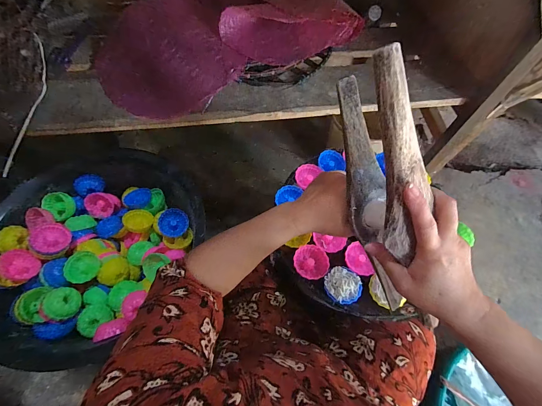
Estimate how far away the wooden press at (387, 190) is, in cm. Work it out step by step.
Opposite edges: (349, 76), (397, 309)
Real span ≈ 23.9 cm
Apparent span = √((397 − 349)² + (309 − 76)²) = 238 px
Focal length ≈ 270 px
Distance = focal length × real span / apparent span = 270 × 23.9 / 238 = 27.1 cm
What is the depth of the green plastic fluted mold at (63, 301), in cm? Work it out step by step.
Opposite edges: (40, 304), (81, 303)
Real span ≈ 7.6 cm
Apparent span = √((81 − 40)² + (304 − 303)²) = 41 px
Distance = focal length × real span / apparent span = 270 × 7.6 / 41 = 50.0 cm
